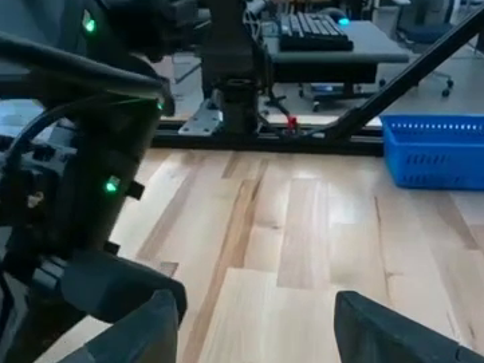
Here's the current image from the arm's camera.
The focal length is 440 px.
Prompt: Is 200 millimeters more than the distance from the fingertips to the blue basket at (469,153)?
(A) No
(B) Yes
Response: A

